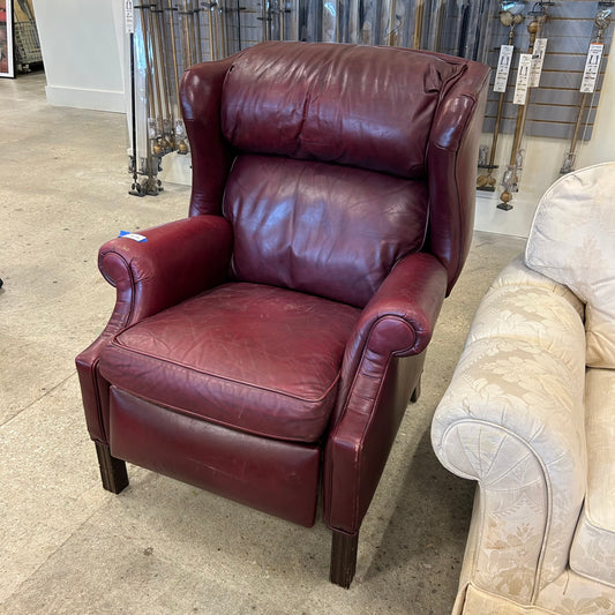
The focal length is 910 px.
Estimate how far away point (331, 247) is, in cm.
231.6
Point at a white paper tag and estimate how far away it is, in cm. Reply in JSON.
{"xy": [523, 79], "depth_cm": 343.7}
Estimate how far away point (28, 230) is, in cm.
382.8
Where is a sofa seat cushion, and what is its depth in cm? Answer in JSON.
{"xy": [239, 359], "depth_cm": 196.4}
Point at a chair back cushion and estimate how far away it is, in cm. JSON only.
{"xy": [329, 163], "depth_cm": 234.4}
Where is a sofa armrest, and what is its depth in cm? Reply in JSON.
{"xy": [519, 433], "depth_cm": 169.7}
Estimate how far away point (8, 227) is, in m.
3.84
